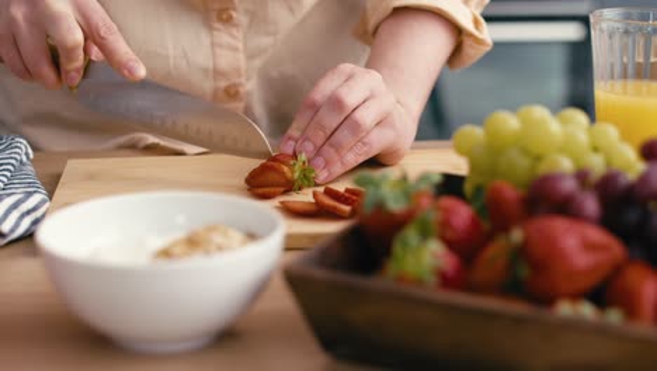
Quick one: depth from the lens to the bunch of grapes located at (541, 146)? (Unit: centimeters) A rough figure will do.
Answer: 85
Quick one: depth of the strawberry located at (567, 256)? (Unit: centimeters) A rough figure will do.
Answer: 73
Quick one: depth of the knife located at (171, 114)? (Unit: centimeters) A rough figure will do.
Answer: 121
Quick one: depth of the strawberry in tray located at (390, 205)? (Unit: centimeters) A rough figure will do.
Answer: 77
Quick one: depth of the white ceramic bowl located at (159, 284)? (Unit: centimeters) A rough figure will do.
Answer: 77
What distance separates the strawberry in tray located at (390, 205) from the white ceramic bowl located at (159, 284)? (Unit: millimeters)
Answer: 130
